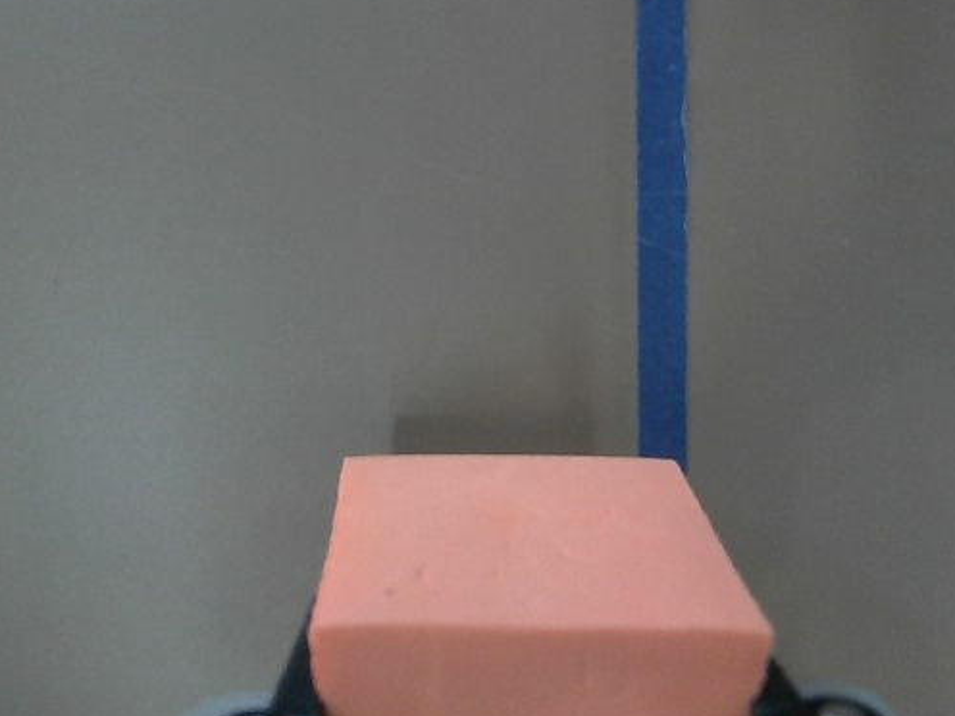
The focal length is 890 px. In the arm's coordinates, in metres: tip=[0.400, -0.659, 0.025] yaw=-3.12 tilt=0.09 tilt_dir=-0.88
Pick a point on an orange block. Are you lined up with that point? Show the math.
Orange block: at (524, 613)
Going straight down, the gripper lands at: (515, 634)
Gap right in the picture ≈ 0.001 m
Gap up in the picture ≈ 0.017 m
Picture right, in the arm's axes = (cos(yaw), sin(yaw)) = (cos(-3.12), sin(-3.12)) = (-1.000, -0.022)
Picture up, in the arm's axes = (-sin(yaw), cos(yaw)) = (0.022, -1.000)
Move = gap right × picture right + gap up × picture up = 0.001 × (-1.000, -0.022) + 0.017 × (0.022, -1.000) = (-0.001, -0.017) m
New position = tip + move = (0.400, -0.659) + (-0.001, -0.017) = (0.399, -0.676) m
Distance to move = √((-0.001)² + (-0.017)²) = 0.017 m
Lined up (within 0.02 m)? 0.017 < 0.02, so yes
